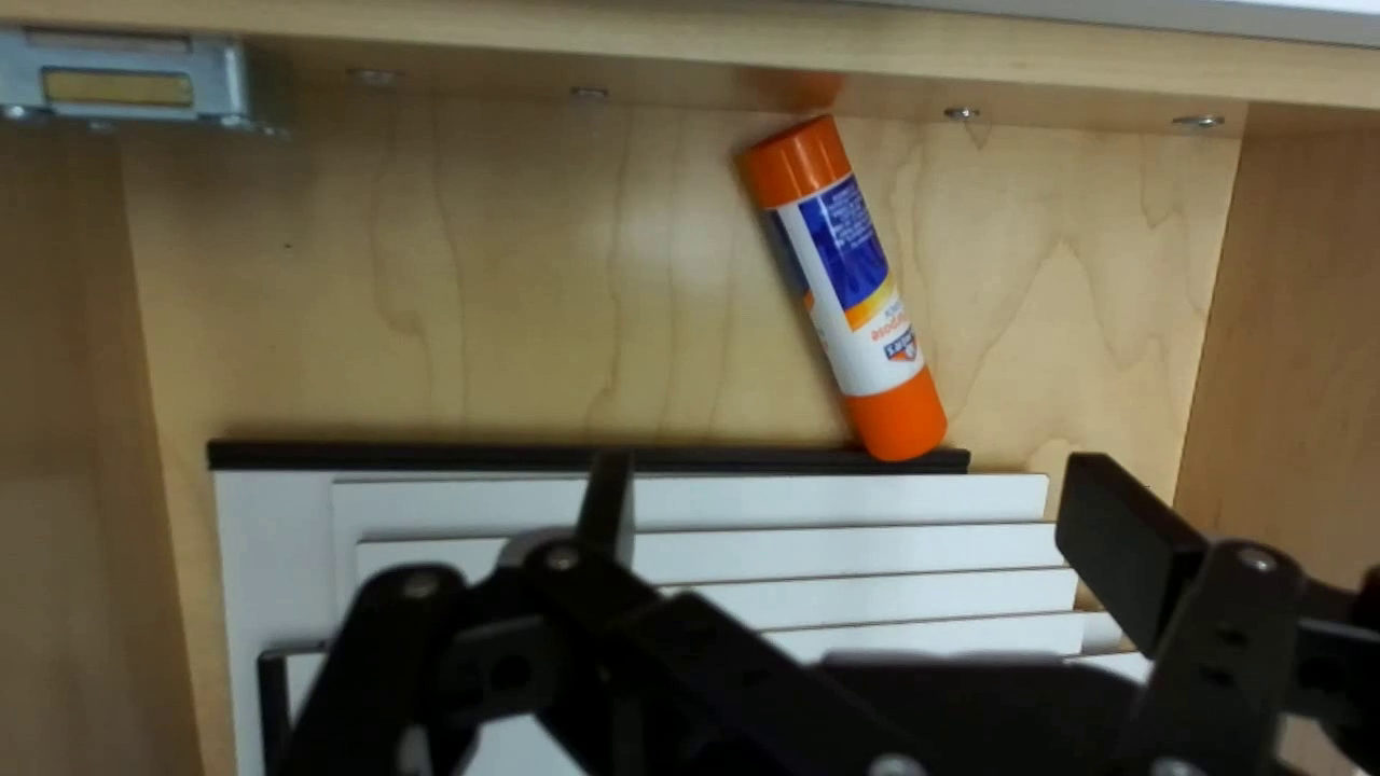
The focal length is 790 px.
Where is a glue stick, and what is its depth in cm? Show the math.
Location: (798, 168)
Edges: (782, 132), (909, 457)
Size in the image = √((909 - 782)² + (457 - 132)²) = 349 px
True size ≈ 10.4 cm
Depth = focal length · true size / size in the image = 790 · 10.4 / 349 = 23.5 cm
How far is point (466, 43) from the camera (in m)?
0.136
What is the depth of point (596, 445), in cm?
24.4
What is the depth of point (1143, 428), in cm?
28.7
